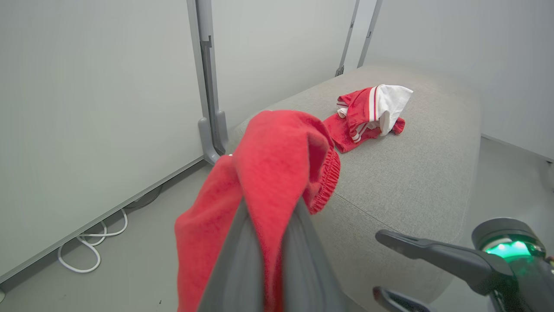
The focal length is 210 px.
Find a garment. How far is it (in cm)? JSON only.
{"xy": [370, 107], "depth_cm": 42.9}
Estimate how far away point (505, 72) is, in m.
0.925
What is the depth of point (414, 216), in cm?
35.1
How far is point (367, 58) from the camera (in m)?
1.321
